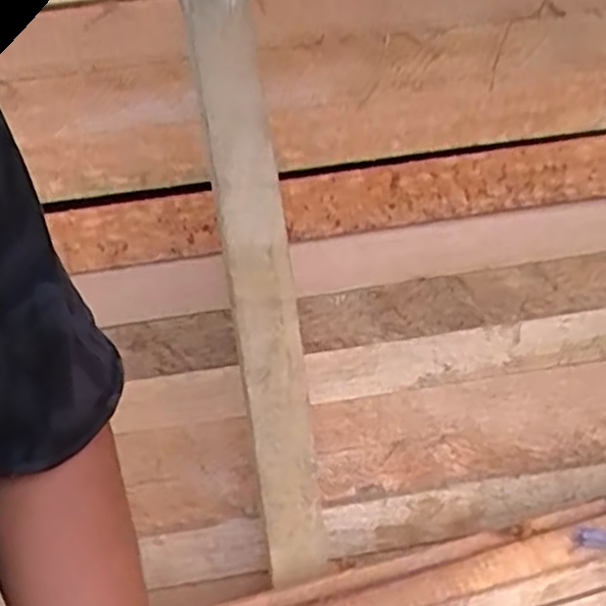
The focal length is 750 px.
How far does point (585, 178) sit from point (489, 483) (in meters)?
0.317

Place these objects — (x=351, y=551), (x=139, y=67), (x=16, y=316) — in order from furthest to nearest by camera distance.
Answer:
(x=351, y=551) → (x=139, y=67) → (x=16, y=316)

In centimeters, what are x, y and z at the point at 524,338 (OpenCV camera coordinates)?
(21.7, 3.5, 74.3)

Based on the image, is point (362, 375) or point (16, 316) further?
point (362, 375)

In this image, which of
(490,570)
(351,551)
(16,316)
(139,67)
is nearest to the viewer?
(16,316)

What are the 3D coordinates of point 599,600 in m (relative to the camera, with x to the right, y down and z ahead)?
(0.218, 0.219, 0.558)

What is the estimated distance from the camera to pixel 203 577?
737 mm

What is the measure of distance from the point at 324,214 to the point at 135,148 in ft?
0.611

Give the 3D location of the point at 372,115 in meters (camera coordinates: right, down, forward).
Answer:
(0.067, -0.181, 0.727)

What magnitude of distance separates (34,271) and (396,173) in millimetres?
458

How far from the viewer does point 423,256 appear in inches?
28.45

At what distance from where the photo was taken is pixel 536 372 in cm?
75.1

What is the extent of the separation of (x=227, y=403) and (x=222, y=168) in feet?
0.849

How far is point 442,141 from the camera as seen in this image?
0.720 meters

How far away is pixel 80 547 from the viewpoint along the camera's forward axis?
1.214 ft

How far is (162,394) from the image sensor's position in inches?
28.89

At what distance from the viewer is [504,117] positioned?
29.82 inches

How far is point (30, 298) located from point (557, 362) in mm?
570

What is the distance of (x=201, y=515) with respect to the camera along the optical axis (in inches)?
29.57

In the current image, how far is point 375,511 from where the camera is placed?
0.750m

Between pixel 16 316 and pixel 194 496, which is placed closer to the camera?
pixel 16 316

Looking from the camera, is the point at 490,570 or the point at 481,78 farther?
the point at 481,78

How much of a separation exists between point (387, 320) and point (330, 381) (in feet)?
0.266
